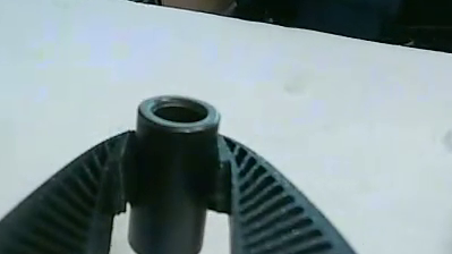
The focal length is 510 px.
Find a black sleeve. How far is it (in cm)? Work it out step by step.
Location: (173, 213)
Edges: (126, 178), (219, 183)
Apparent span = sqrt((219 - 126)**2 + (183 - 178)**2) = 93 px
Actual span ~ 2.2 cm
Distance = focal length * actual span / apparent span = 510 * 2.2 / 93 = 12.1 cm
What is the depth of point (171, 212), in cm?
12.1
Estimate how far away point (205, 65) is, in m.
0.450
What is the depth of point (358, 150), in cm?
34.2
